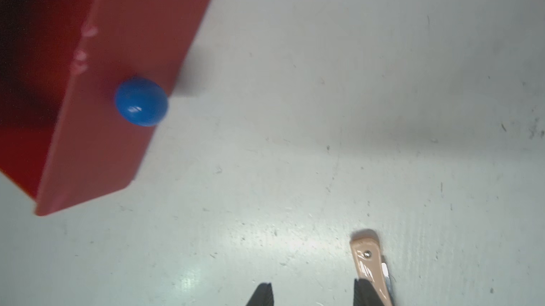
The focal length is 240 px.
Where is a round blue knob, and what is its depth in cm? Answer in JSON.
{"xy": [141, 101], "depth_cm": 16.0}
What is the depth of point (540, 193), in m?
0.159
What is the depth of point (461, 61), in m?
0.159
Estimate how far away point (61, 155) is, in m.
0.149
